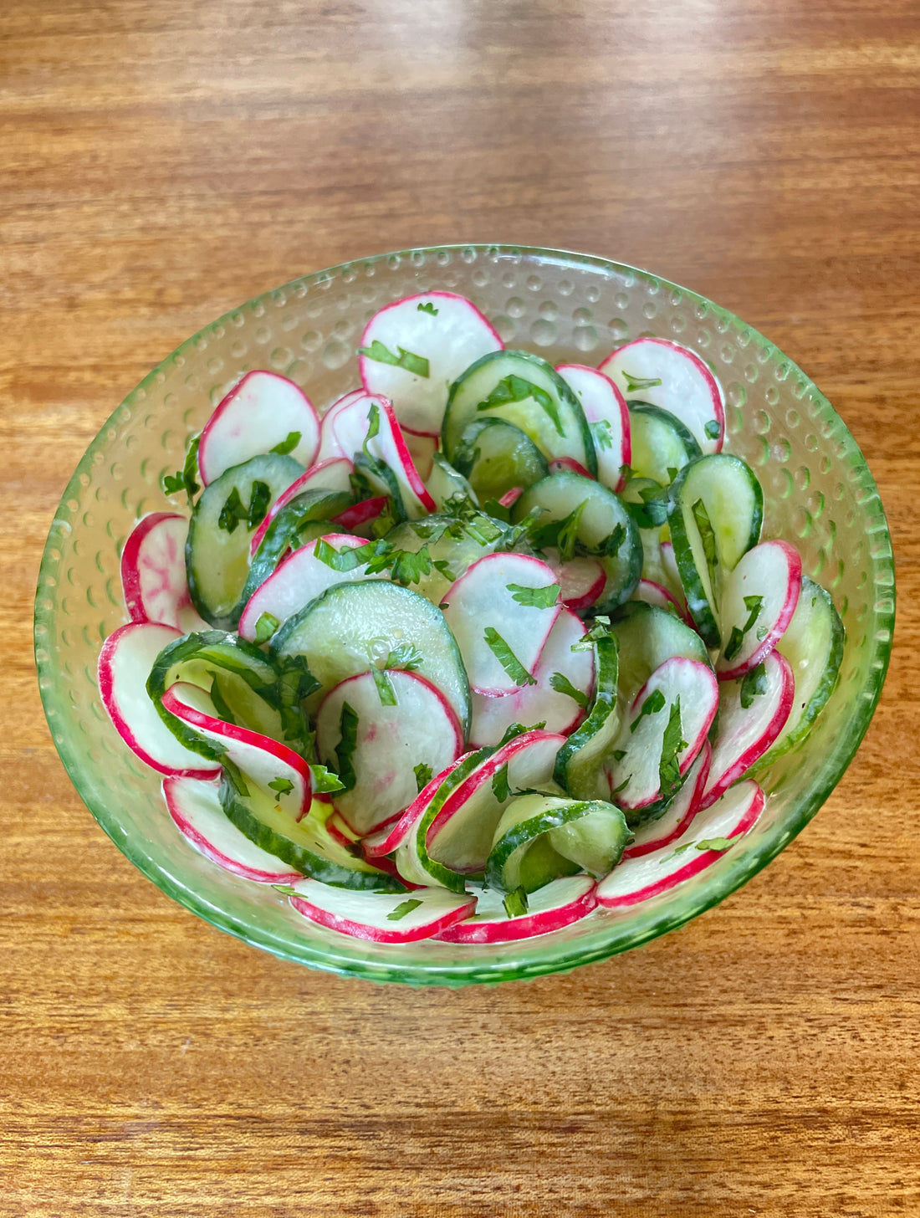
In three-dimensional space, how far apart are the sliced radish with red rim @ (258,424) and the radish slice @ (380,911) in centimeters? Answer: 11.5
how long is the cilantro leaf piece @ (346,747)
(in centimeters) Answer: 1.6
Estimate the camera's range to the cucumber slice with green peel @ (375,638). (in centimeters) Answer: 25.7
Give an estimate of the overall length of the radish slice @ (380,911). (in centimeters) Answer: 3.0
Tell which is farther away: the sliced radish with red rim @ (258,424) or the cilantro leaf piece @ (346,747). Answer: sliced radish with red rim
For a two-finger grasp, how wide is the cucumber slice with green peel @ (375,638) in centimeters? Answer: 3.2
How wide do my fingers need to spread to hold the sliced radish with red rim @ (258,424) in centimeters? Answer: 2.6
